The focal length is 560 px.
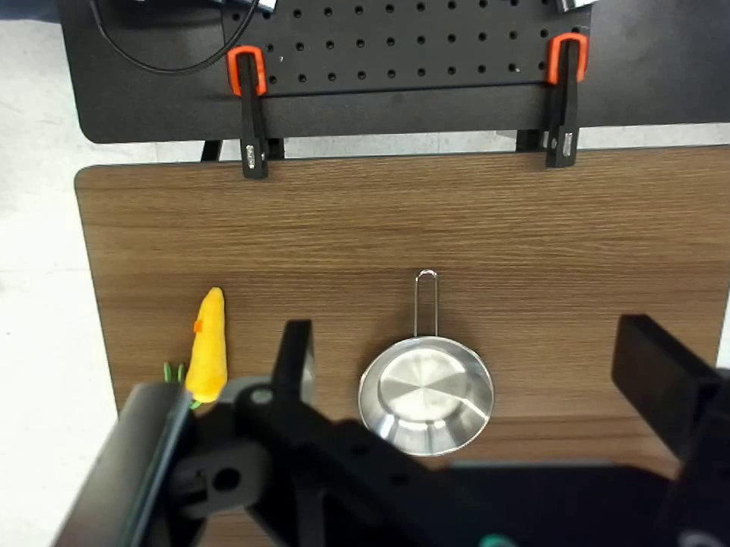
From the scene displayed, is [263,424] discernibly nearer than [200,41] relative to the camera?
Yes

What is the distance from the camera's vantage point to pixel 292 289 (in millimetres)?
548

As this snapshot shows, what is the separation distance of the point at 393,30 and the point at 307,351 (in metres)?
0.385

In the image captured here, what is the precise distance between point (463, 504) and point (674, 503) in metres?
0.030

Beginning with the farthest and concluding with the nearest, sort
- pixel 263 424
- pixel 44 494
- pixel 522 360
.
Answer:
pixel 44 494
pixel 522 360
pixel 263 424

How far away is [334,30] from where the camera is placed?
456 mm

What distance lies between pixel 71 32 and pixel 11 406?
4.315 feet

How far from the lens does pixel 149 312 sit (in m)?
0.563

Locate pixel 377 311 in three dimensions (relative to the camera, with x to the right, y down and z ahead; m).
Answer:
(0.013, 0.038, 0.554)

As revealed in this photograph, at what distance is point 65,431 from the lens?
58.22 inches

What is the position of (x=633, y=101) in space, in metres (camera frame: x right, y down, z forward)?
(0.232, -0.148, 0.478)

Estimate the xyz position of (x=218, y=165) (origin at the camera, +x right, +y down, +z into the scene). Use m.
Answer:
(-0.132, -0.098, 0.505)

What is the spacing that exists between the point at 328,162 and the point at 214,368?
21.8 centimetres

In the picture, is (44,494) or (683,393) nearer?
(683,393)

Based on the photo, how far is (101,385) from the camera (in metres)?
1.425

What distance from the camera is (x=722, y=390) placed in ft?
0.385

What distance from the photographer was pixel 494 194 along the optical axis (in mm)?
509

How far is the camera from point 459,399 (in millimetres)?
583

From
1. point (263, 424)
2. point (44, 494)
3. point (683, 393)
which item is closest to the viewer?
point (263, 424)

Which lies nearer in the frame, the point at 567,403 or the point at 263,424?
the point at 263,424

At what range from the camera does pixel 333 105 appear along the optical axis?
483 mm

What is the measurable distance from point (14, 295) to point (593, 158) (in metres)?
1.357

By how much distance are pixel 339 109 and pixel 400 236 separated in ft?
0.420
